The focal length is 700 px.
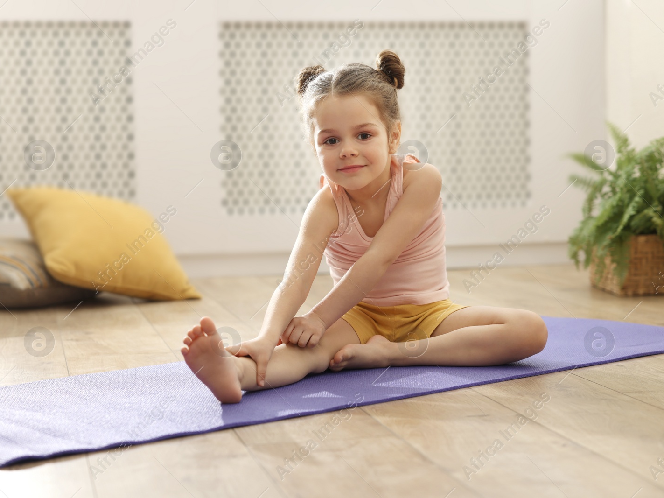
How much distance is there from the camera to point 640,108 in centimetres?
246

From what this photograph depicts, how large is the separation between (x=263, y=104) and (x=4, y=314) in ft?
3.90

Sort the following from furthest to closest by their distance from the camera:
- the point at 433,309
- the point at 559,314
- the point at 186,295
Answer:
the point at 186,295 → the point at 559,314 → the point at 433,309

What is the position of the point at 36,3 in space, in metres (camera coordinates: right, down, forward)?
(-1.00, -0.83, 2.35)

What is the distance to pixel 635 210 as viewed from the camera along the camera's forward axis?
198cm

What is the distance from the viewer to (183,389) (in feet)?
3.51

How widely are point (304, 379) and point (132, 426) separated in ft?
1.03

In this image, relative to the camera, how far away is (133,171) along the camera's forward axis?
8.03ft

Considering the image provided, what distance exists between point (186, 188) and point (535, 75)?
1.39 metres

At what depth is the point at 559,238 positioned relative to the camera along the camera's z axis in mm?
2754

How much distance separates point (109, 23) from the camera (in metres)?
2.41

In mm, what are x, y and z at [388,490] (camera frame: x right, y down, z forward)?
(56, 239, 695)

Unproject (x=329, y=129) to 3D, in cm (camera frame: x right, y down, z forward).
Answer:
(0, -20, 117)

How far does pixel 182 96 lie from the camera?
2460 millimetres

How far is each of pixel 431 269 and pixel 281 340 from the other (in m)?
0.33

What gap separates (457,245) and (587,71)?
2.74 ft

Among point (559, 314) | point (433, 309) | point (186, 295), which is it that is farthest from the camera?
point (186, 295)

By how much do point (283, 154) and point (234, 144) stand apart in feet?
0.61

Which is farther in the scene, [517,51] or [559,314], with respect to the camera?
[517,51]

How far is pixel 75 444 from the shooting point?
83 centimetres

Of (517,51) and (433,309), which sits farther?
(517,51)

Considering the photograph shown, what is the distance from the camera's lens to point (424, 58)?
2.65 m
